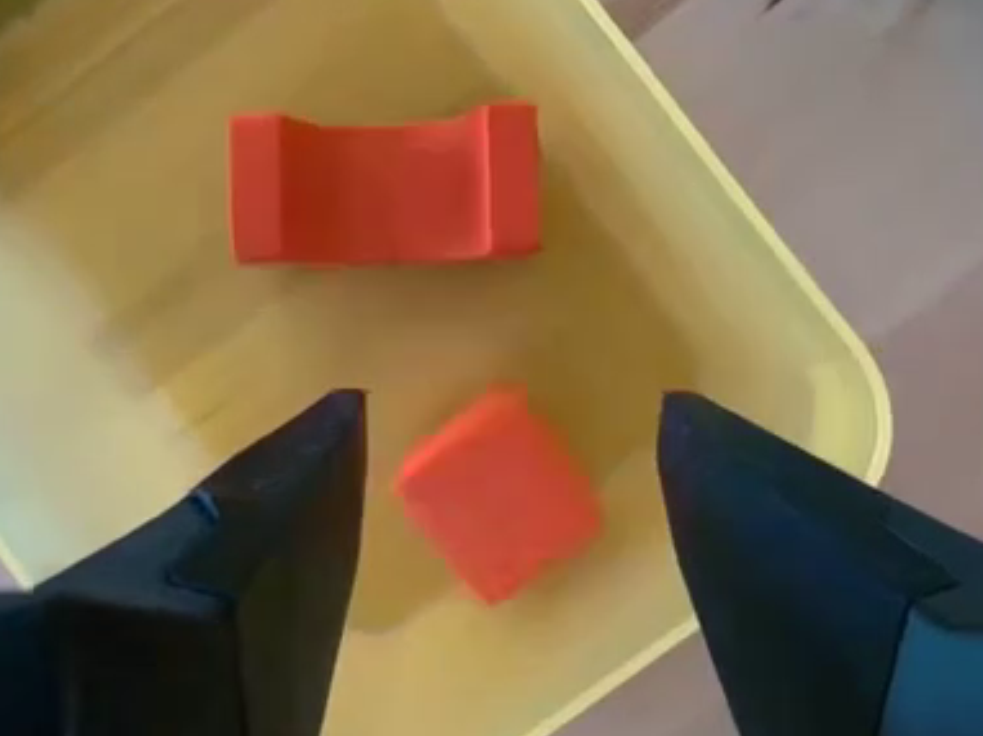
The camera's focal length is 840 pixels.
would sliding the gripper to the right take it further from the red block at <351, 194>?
yes

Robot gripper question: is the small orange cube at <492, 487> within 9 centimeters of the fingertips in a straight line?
yes

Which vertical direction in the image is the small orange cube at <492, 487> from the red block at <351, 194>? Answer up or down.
down

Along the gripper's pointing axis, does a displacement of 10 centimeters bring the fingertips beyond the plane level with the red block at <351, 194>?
yes

